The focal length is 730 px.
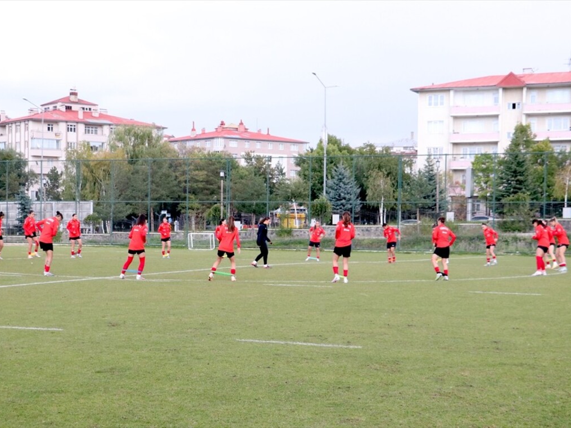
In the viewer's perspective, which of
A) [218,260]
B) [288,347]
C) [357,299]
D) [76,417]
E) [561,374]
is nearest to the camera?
[76,417]

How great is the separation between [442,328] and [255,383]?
4867 millimetres

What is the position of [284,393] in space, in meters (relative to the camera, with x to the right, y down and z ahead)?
(-0.01, 1.86, 7.58)

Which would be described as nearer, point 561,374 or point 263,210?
point 561,374

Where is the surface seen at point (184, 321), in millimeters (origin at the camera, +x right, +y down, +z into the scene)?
(-1726, 1841, 12500)

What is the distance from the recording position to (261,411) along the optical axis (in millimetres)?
6888

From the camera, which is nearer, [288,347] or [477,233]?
[288,347]

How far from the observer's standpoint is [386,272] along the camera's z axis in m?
24.3

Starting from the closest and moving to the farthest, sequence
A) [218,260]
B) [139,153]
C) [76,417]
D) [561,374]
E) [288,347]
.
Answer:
[76,417], [561,374], [288,347], [218,260], [139,153]

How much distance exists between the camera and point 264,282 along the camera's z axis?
20.2 metres

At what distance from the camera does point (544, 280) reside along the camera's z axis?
21.3 metres

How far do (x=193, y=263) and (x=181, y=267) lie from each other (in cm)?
193

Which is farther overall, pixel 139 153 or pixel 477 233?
pixel 139 153

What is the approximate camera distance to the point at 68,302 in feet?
49.7

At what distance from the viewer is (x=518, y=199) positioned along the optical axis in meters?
37.8

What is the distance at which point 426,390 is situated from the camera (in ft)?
25.3

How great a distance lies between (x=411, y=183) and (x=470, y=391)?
3320 cm

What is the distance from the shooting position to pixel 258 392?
300 inches

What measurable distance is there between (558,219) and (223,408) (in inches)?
1271

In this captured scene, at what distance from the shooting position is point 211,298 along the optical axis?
16097 mm

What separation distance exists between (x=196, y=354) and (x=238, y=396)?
7.37 feet

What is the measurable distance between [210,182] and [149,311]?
50.8 meters

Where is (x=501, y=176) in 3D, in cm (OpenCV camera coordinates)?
(1141, -200, 3891)
